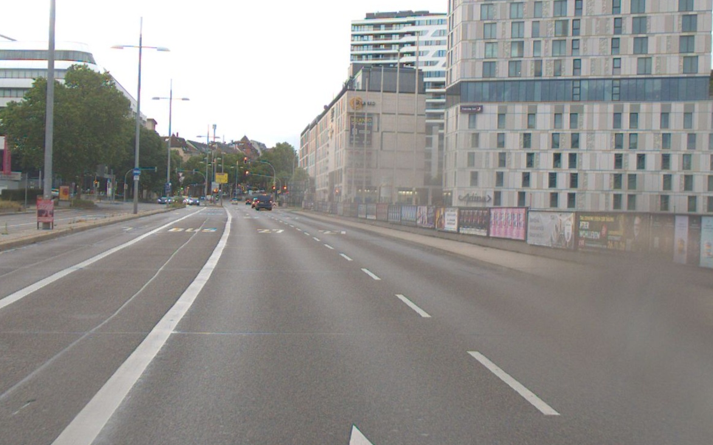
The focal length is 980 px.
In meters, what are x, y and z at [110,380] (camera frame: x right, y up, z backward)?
(-2.05, -1.26, -8.13)

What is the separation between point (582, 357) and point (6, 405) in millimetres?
5469

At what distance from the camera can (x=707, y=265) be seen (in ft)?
57.2

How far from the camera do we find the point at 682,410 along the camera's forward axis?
737 cm

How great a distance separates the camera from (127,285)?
1685 cm

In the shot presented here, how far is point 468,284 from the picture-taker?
58.9 feet

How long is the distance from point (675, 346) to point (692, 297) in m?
3.84

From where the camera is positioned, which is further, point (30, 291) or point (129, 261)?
point (129, 261)

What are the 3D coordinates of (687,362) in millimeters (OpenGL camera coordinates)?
(3168, -1275, -9607)

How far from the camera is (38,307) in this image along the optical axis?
1341cm

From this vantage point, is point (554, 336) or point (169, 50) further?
point (169, 50)

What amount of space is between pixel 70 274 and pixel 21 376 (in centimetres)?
1083

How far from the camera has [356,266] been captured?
22110 millimetres

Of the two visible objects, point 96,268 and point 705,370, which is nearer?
point 705,370

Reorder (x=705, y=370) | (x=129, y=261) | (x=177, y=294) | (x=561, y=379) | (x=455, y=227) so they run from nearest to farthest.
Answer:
(x=561, y=379)
(x=705, y=370)
(x=177, y=294)
(x=129, y=261)
(x=455, y=227)

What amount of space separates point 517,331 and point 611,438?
5.22 meters

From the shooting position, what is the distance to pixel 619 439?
6.46 meters

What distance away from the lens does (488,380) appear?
8.44 metres

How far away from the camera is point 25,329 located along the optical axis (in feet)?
36.8

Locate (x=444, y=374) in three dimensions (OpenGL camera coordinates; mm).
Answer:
(768, -1284, -8755)

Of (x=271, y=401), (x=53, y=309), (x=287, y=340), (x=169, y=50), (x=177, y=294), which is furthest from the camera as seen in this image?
(x=169, y=50)

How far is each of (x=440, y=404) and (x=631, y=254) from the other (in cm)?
1438

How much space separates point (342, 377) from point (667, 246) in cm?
1203
